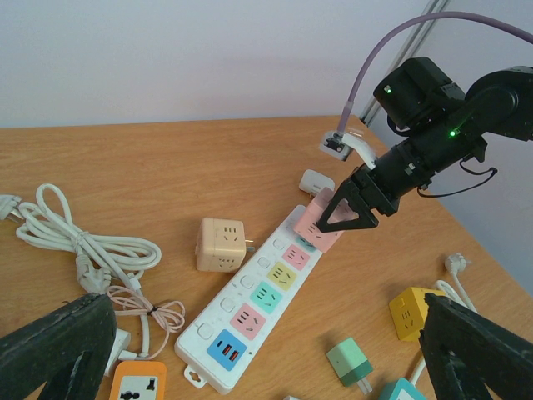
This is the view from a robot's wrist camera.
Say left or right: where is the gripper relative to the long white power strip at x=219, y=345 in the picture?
Right
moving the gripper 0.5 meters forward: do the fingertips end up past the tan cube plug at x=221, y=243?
Yes
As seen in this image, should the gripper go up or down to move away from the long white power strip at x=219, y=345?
Up
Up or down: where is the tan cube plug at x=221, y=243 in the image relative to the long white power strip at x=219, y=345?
Up
